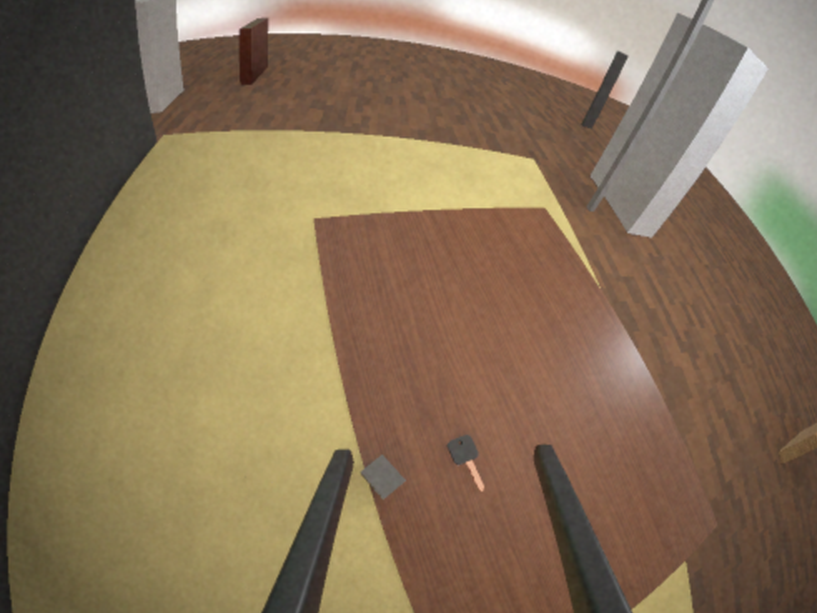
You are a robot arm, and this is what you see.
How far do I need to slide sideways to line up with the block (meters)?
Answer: Left by 0.045 m
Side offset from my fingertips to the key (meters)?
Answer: Right by 0.022 m
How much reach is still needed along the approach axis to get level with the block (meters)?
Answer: About 0.088 m
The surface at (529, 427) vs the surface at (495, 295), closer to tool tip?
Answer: The surface at (529, 427)
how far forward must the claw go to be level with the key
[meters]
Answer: About 0.120 m
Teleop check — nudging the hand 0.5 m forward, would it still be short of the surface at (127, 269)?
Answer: No
